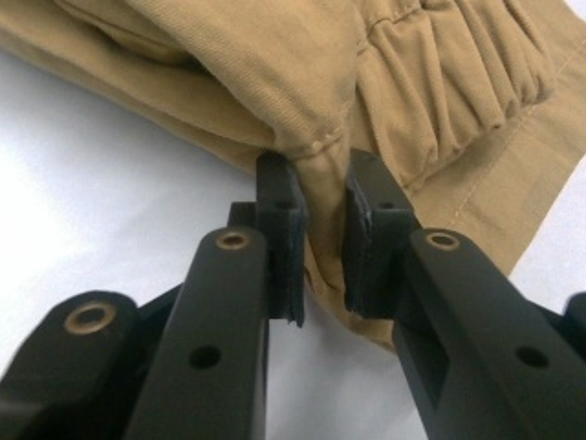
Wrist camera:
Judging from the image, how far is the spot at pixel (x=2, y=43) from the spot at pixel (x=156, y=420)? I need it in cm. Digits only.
11.0

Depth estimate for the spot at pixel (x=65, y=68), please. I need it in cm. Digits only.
9.5

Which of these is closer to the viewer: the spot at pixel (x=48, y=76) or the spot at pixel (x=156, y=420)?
spot at pixel (x=156, y=420)

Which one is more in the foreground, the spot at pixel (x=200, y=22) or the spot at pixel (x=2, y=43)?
spot at pixel (x=200, y=22)

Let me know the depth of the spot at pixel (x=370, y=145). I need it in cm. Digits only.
9.2

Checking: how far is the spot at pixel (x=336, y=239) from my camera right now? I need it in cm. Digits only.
8.6

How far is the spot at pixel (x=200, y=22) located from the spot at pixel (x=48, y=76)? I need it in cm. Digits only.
6.8

